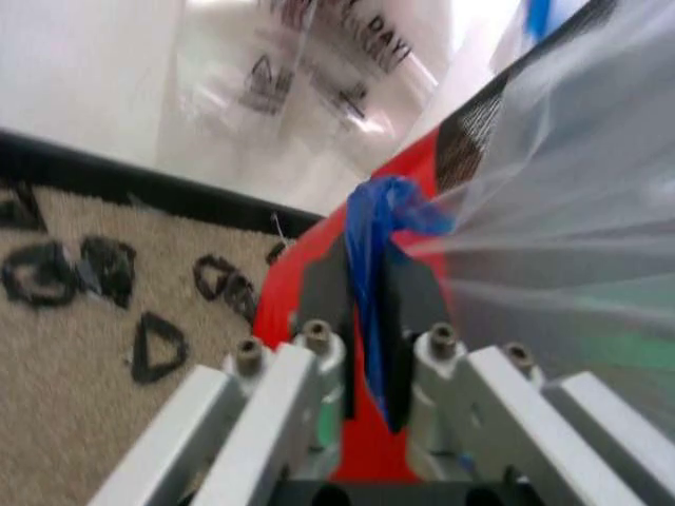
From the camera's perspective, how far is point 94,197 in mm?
426

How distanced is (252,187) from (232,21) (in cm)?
22.6

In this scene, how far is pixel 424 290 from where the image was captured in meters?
0.10

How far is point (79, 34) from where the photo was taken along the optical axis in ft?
1.06

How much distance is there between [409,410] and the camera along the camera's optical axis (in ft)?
0.31

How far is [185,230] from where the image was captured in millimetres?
482

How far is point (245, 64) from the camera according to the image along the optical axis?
0.31 metres

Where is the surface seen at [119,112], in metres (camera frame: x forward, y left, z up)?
(0.378, 0.239, 0.117)

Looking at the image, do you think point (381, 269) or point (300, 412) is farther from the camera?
point (381, 269)

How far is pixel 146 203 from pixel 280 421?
18.41 inches

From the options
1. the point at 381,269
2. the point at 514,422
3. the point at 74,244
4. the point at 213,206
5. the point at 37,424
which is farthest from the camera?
the point at 213,206

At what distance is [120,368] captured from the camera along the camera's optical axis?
0.36 m

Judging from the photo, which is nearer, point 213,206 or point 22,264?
point 22,264

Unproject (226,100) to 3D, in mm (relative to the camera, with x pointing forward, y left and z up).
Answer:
(326, 103, 109)

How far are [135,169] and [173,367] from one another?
19.1 centimetres

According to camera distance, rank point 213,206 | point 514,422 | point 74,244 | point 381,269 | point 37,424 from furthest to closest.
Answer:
point 213,206 > point 74,244 > point 37,424 > point 381,269 > point 514,422

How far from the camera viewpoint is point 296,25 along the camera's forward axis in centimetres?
30.2

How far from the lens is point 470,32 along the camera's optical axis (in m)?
0.46

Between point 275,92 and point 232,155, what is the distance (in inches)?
6.03

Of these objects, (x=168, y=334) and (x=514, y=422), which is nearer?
(x=514, y=422)

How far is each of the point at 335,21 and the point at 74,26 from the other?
0.825 ft

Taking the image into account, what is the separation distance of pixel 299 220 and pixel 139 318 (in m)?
0.26

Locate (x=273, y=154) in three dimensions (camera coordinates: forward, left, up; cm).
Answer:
(47.7, 8.5, 10.3)
